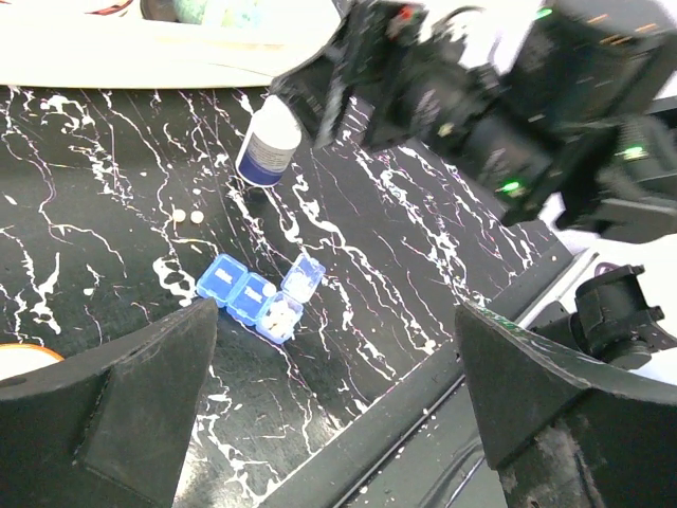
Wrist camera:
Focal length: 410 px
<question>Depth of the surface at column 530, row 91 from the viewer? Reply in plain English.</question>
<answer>The depth is 8.1 inches.</answer>
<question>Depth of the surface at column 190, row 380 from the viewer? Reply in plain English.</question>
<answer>The depth is 4.9 inches.</answer>
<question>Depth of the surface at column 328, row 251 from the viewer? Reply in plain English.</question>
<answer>The depth is 17.0 inches.</answer>
